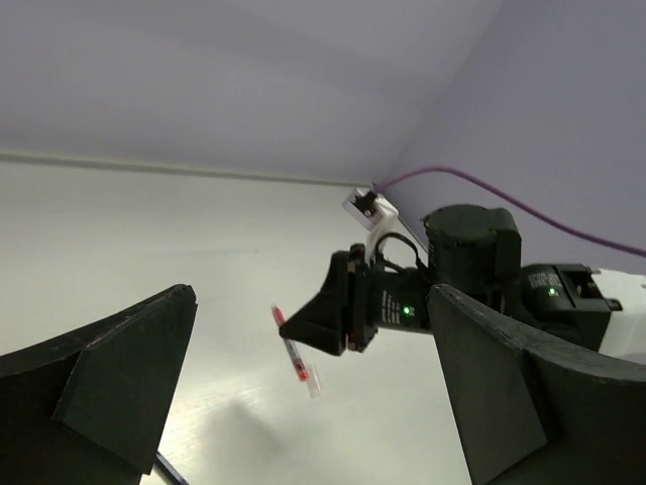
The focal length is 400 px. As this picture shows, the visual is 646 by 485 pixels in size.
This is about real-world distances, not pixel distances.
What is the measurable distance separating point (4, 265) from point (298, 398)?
37.1 centimetres

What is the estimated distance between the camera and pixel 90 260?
1.617 ft

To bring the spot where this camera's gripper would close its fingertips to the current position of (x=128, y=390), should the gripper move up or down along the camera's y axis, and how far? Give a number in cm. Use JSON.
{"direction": "down", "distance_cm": 2.1}

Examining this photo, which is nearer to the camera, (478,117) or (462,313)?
(462,313)

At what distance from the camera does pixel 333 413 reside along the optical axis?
50.7cm

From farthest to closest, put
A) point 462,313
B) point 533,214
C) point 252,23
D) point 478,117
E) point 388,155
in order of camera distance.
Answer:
point 388,155 > point 478,117 > point 533,214 > point 252,23 > point 462,313

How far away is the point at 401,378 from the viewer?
2.009 feet

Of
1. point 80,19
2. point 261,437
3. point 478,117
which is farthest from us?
point 478,117

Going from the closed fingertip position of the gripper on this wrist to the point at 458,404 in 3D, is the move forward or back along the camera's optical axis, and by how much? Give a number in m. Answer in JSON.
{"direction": "back", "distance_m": 0.030}

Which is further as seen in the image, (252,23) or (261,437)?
(252,23)

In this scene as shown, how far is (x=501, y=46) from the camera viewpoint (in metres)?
0.859

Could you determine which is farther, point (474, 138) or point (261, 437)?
point (474, 138)

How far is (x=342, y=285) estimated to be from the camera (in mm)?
361

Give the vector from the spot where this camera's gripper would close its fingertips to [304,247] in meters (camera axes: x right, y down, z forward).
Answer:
(-0.034, -0.018, 0.580)

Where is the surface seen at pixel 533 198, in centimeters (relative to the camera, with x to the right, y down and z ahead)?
(43.6, -10.4, 82.4)

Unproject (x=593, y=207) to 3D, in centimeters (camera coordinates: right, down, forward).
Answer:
(50.9, -7.7, 74.5)

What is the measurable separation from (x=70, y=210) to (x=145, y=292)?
164mm

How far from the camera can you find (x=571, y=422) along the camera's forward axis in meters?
0.064

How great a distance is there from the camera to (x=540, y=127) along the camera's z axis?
0.807 metres

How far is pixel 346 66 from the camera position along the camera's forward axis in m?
0.776

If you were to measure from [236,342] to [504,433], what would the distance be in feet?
1.507

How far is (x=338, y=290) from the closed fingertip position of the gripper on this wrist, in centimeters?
21.6

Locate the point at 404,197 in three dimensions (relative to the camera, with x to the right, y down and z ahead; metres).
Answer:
(0.213, -0.138, 1.074)

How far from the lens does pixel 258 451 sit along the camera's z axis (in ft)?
1.406

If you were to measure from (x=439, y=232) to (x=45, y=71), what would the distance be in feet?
1.891

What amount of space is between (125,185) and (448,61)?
2.405 feet

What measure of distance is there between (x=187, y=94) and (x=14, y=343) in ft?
1.491
